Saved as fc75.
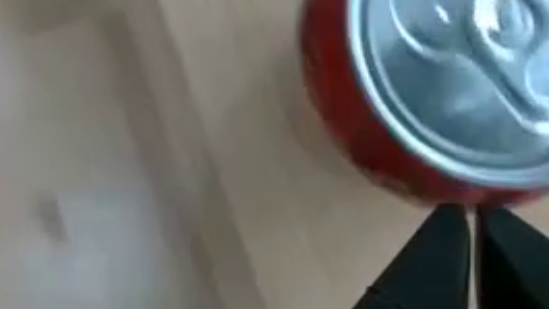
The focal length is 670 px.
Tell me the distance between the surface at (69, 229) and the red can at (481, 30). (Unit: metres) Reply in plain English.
Straight-line distance, the surface at (69, 229) to the red can at (481, 30): 0.202 m.
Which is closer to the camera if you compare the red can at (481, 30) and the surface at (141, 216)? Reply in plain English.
Of the surface at (141, 216) and the red can at (481, 30), the one nearer the lens is the red can at (481, 30).
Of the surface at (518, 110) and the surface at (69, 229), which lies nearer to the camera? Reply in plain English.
Between the surface at (69, 229) and the surface at (518, 110), the nearer to the camera turns out to be the surface at (518, 110).
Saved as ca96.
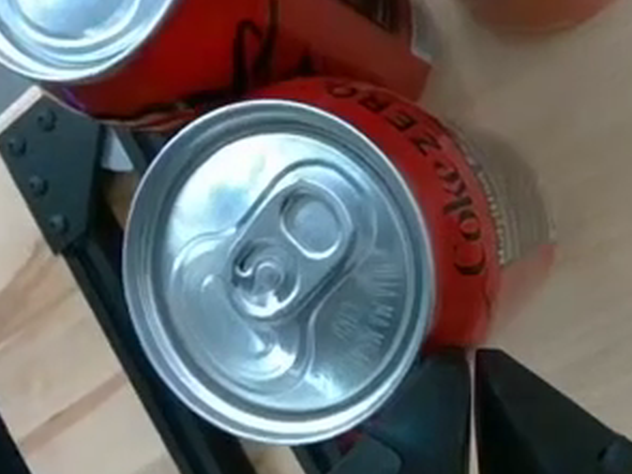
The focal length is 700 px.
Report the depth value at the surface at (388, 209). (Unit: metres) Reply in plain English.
Measured from the camera, the surface at (388, 209) is 0.100 m away.
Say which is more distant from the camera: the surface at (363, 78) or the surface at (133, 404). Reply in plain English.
Comparing the surface at (133, 404) and the surface at (363, 78), the more distant object is the surface at (133, 404).
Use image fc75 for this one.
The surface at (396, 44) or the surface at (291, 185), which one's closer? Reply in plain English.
Out of the surface at (291, 185) and the surface at (396, 44), closest to the camera is the surface at (396, 44).
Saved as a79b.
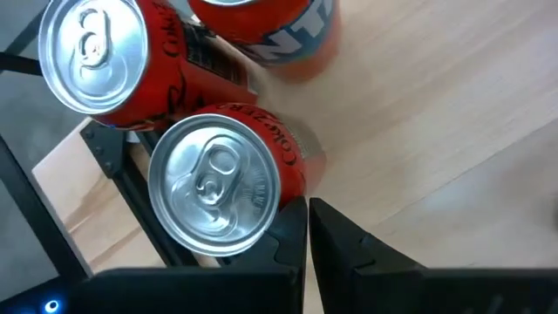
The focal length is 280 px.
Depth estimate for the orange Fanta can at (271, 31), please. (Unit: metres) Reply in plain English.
The scene depth at the orange Fanta can at (271, 31) is 0.111 m.
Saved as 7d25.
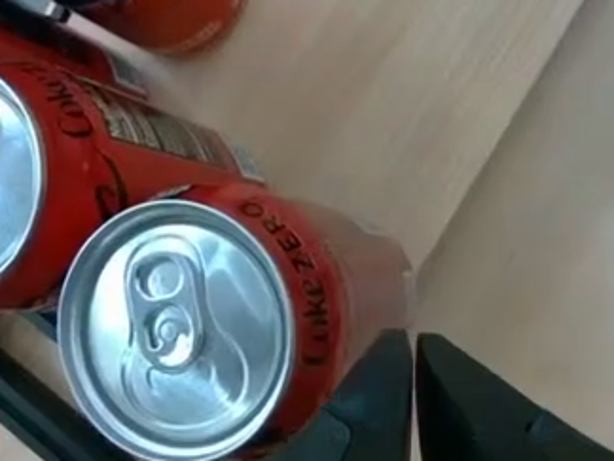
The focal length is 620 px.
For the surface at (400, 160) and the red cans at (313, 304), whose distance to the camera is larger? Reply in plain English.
Comparing the surface at (400, 160) with the red cans at (313, 304), the object at greater depth is the surface at (400, 160).
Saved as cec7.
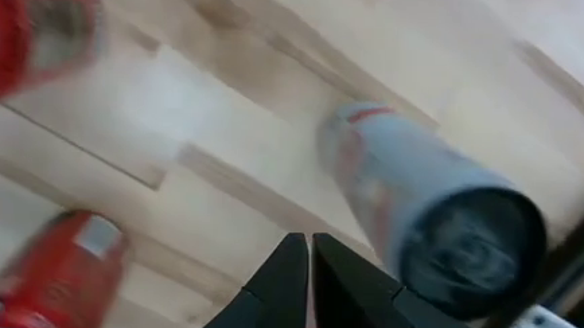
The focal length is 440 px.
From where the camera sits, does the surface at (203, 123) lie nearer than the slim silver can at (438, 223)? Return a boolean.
False
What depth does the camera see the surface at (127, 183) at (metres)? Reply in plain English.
Relative to the camera, the surface at (127, 183) sits at a depth of 0.290 m.
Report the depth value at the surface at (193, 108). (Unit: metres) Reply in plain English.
From the lens, the surface at (193, 108) is about 0.279 m away.
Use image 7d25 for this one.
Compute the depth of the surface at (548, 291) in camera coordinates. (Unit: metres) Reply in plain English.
The surface at (548, 291) appears at a camera distance of 0.257 m.
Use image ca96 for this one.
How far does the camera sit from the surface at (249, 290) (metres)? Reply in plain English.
The image puts the surface at (249, 290) at a depth of 0.110 m.
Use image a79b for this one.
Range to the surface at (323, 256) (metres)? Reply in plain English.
Seen from the camera, the surface at (323, 256) lies at a depth of 0.081 m.
